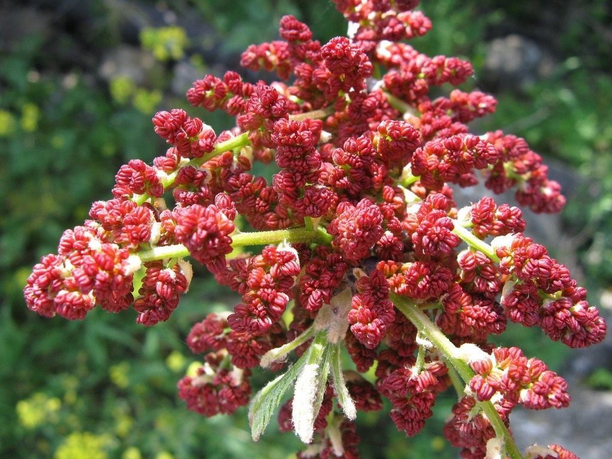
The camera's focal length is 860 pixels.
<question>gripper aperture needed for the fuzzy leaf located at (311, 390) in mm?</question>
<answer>Looks like 4 mm.</answer>
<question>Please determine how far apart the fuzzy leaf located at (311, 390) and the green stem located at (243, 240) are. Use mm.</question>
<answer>They're about 23 mm apart.</answer>
